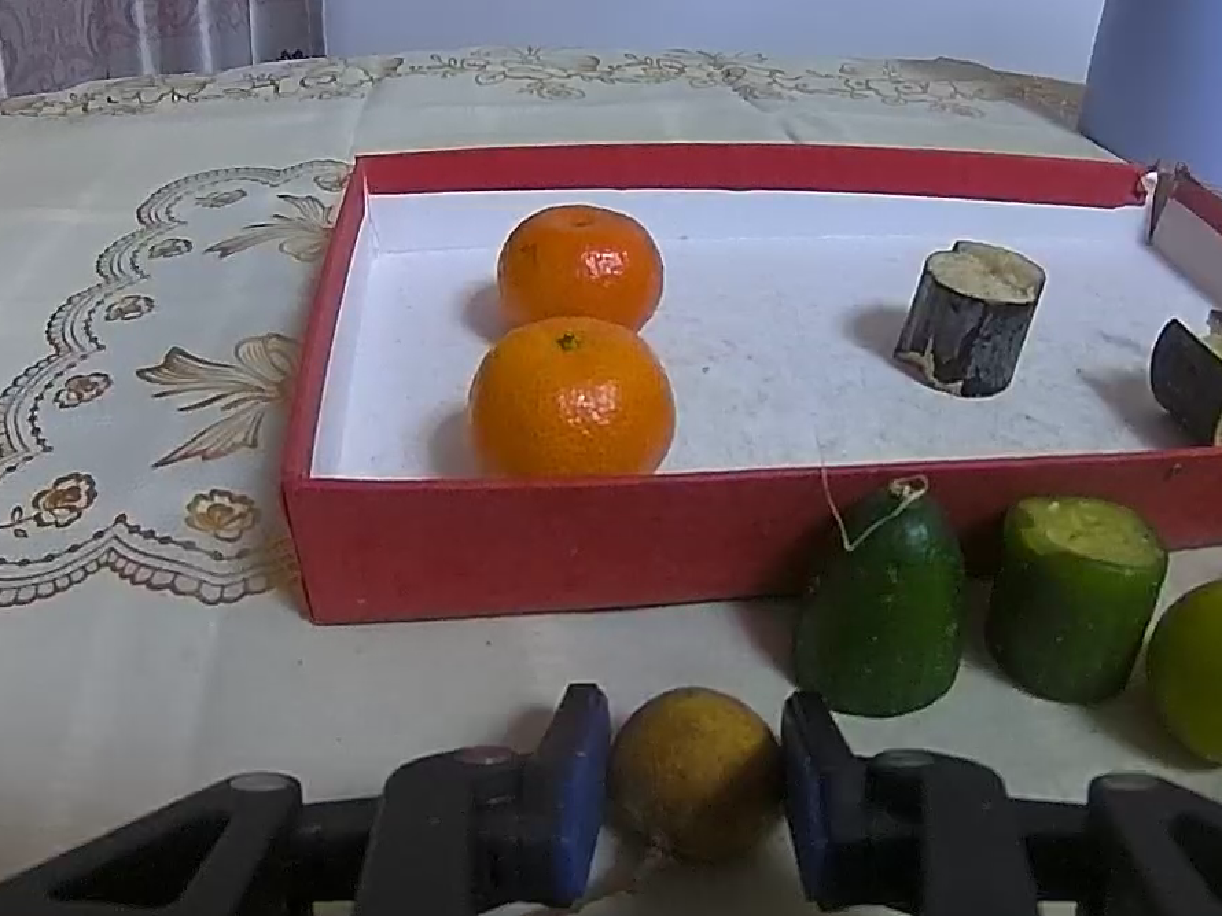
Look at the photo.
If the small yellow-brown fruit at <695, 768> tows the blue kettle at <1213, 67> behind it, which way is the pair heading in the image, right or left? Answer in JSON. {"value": "left"}
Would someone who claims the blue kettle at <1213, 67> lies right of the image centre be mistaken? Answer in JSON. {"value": "no"}
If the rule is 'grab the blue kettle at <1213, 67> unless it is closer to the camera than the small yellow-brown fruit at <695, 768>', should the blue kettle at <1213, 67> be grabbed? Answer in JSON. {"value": "yes"}
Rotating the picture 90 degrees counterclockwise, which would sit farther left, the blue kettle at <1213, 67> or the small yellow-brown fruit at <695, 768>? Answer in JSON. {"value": "the blue kettle"}
